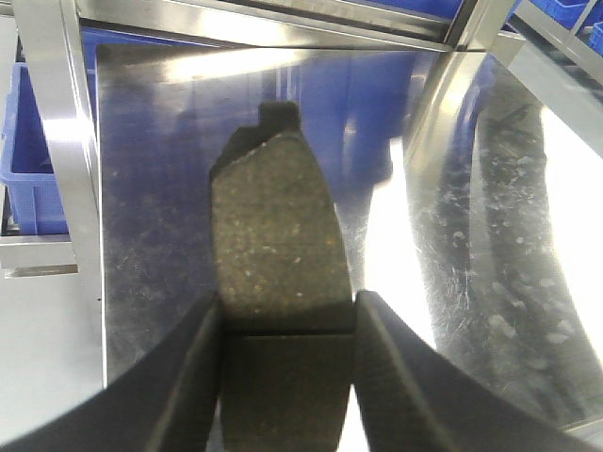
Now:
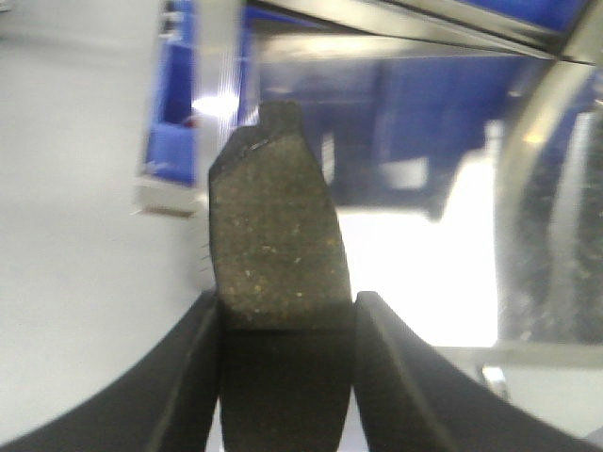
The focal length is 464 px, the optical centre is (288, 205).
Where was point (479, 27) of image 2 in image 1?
[365, 24]
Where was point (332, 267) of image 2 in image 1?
moved
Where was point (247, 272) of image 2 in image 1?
moved
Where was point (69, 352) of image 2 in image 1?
out of view
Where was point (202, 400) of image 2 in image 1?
on the gripper
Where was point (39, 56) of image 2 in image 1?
out of view
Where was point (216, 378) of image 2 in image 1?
on the gripper
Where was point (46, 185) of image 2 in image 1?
out of view
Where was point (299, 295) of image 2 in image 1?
moved
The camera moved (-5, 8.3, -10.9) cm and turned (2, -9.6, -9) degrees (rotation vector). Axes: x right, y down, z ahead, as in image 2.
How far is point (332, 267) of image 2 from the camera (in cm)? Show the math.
Match in image 1: it moved, so can't triangulate
Depth: about 11.7 cm
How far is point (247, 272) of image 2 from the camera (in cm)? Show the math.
Match in image 1: it moved, so can't triangulate
Depth: about 11.6 cm
